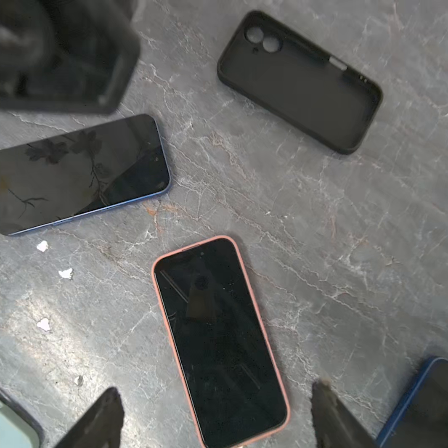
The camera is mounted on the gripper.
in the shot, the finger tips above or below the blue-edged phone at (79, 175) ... below
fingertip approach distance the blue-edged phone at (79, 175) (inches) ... 7.0
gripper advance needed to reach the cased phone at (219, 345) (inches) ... 4.3
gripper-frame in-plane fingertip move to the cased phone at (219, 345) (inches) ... right 0.3 and down 3.3
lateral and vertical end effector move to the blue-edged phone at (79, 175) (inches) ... left 4.4 and up 1.0
